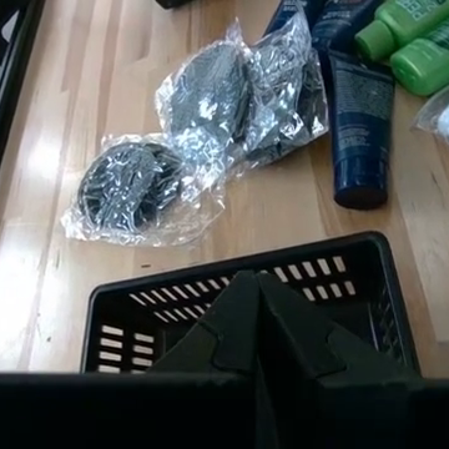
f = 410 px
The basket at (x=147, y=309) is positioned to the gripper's left.
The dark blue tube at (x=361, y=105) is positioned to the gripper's right.
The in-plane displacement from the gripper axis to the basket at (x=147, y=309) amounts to 52 mm to the left and 69 mm down.
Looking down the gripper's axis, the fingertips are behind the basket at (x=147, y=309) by 108 mm.
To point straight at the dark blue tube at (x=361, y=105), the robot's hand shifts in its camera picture up.
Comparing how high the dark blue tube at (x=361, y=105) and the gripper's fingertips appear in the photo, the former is higher.
